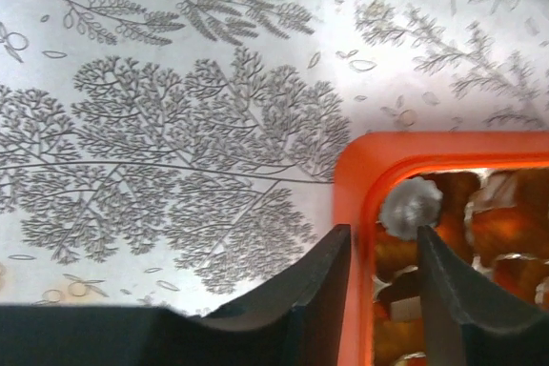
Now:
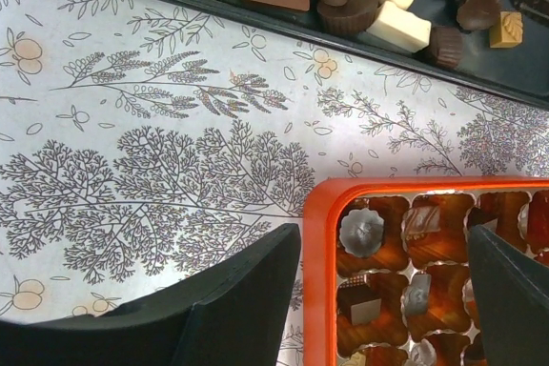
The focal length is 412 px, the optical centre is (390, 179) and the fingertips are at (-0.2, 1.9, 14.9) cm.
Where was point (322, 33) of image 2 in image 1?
out of view
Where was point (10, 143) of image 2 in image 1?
out of view
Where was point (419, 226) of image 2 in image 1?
[488, 201]
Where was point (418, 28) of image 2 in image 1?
out of view
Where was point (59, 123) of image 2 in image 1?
out of view
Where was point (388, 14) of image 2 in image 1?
out of view
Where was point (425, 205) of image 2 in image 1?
[498, 174]
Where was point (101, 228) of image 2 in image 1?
[67, 195]
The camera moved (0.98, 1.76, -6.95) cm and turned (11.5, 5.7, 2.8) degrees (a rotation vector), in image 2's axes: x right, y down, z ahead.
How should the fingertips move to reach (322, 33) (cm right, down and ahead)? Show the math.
Same point in image 1: out of view, so can't triangulate
Depth by eye ≈ 22.1 cm
Right of the camera = (x − centre x) × depth ÷ focal length = (322 − 390) × 22.1 ÷ 412 = -3.6 cm
Down from the camera = (y − centre y) × depth ÷ focal length = (33 − 179) × 22.1 ÷ 412 = -7.8 cm
Offset = (right, down, depth) − fingertips = (-3.6, -7.8, 22.1) − (-0.2, 1.9, 14.9) = (-3.4, -9.7, 7.2) cm
Between the fingers? no
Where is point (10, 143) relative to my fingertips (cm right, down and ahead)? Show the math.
Same point in image 1: out of view, so can't triangulate
Depth by eye ≈ 19.1 cm
Right of the camera ≈ -17.9 cm
Down from the camera ≈ -1.7 cm
Offset = (right, down, depth) − fingertips = (-17.9, -1.7, 19.1) − (-0.2, 1.9, 14.9) = (-17.7, -3.6, 4.2) cm
Between the fingers? no
